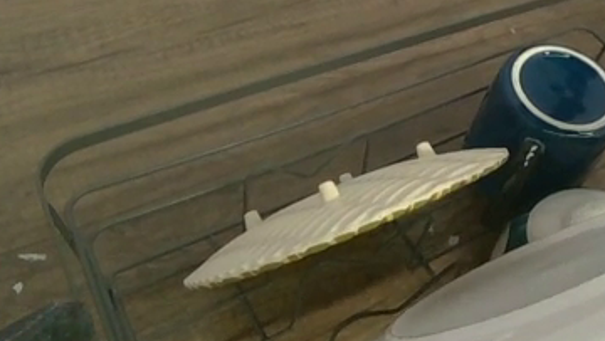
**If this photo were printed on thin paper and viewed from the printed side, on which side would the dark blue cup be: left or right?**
right

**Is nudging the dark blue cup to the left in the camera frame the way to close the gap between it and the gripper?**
yes

